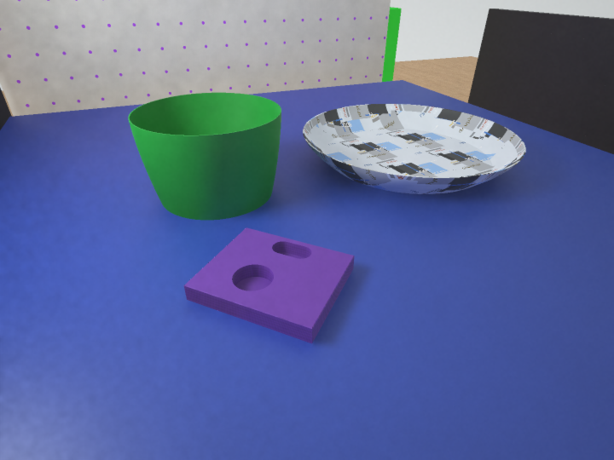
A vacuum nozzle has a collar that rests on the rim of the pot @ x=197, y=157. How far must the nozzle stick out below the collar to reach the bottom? about 3.4 inches
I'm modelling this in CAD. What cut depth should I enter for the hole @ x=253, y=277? about 0.5 inches
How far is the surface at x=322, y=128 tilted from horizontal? about 46 deg
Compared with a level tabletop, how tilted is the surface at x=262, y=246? about 0 deg
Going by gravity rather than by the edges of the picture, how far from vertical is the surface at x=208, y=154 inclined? about 5 deg
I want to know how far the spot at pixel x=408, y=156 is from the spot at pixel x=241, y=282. about 12.1 inches
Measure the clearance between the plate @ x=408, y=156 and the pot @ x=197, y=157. about 1.8 inches
